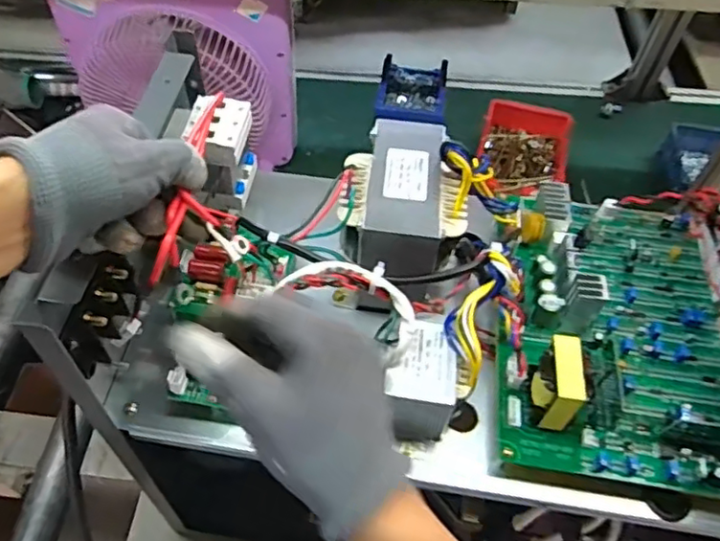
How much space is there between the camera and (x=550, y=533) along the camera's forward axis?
54.2 centimetres

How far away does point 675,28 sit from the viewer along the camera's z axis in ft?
3.50

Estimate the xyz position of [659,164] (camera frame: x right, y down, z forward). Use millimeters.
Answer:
(506, -183, 1094)

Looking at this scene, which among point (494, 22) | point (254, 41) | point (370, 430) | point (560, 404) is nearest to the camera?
point (370, 430)

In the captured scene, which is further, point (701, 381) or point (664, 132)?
point (664, 132)

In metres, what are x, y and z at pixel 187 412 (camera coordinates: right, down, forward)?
(-0.126, 0.102, 0.437)

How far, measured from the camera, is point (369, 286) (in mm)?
412

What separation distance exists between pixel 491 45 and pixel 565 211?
914 millimetres

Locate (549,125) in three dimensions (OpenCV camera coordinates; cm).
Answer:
(31.3, -24.4, 105.9)

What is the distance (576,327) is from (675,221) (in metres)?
0.16

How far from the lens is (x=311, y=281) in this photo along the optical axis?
40.9 cm

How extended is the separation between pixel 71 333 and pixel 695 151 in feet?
3.30

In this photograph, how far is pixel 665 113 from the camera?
3.742 feet

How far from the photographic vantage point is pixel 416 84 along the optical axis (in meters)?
1.01

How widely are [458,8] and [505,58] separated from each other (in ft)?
0.48

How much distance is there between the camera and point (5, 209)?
254 millimetres

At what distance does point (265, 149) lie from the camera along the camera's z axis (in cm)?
91.6

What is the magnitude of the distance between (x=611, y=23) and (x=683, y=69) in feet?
0.59

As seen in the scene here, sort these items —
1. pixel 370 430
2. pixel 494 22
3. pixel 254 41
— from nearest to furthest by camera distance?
pixel 370 430, pixel 254 41, pixel 494 22

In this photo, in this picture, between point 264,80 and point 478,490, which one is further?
point 264,80

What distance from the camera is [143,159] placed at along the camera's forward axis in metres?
0.30

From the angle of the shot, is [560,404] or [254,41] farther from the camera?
[254,41]

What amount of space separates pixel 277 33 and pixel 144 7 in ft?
0.57
